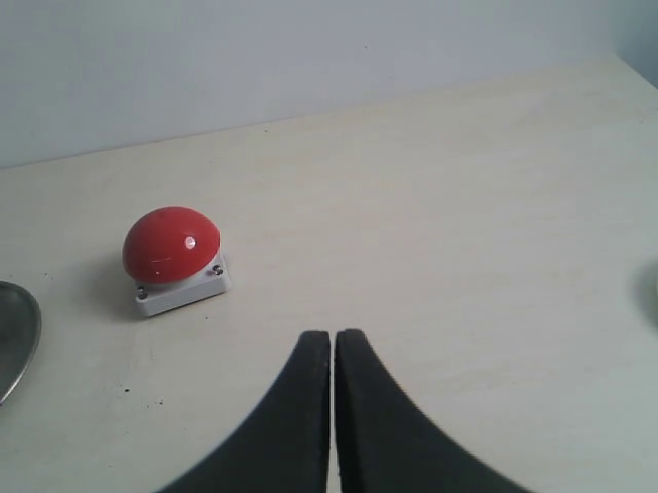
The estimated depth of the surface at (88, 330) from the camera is 47 centimetres.
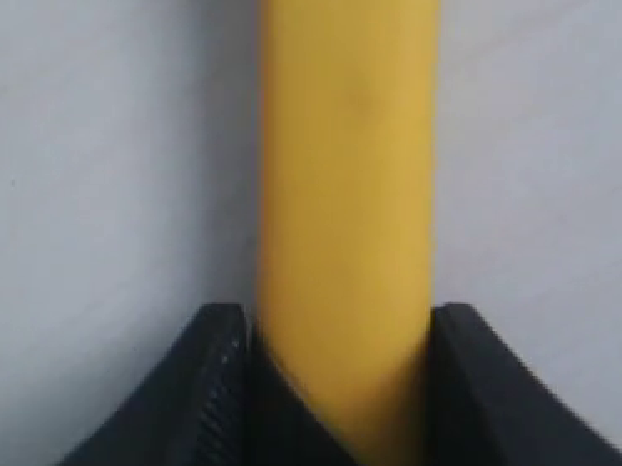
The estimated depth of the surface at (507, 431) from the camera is 8 centimetres.
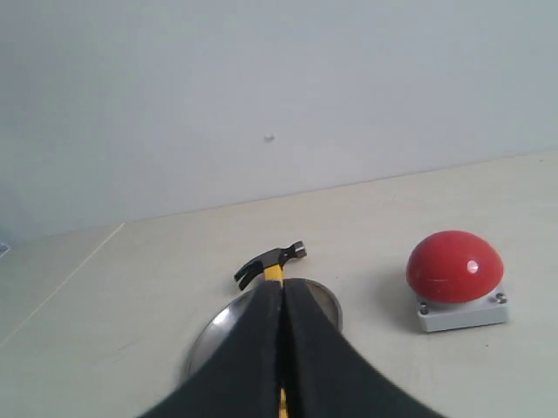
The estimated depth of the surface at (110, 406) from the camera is 54 centimetres.
